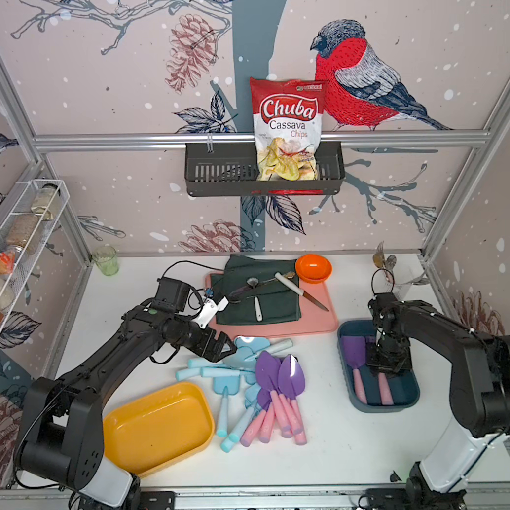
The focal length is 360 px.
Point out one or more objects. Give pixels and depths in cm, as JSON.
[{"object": "white handled small spoon", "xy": [259, 315], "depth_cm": 105.7}, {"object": "clear cup with utensils", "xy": [387, 264], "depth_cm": 102.9}, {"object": "dark green cloth", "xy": [268, 289], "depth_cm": 112.6}, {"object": "small green glass", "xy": [104, 256], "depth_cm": 118.6}, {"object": "dark metal spoon", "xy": [251, 282], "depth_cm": 115.2}, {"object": "orange bowl", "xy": [309, 268], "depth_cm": 112.9}]
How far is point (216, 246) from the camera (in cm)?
125.7
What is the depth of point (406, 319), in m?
0.689
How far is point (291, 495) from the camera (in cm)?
77.5
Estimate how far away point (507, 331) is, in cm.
92.8
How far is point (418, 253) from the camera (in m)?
1.257
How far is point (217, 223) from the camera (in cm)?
120.6
